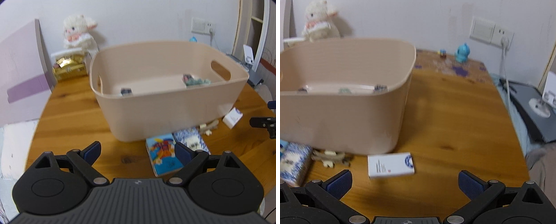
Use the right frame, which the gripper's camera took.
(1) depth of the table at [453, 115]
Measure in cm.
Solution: About 32.6 cm.
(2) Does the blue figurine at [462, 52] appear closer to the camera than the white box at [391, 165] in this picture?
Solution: No.
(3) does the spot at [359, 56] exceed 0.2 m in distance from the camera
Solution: Yes.
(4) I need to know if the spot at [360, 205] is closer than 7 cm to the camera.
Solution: No.
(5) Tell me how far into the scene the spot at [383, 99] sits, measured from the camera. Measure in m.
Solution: About 0.155 m.
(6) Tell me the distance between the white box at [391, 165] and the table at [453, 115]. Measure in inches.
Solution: About 6.8 in.
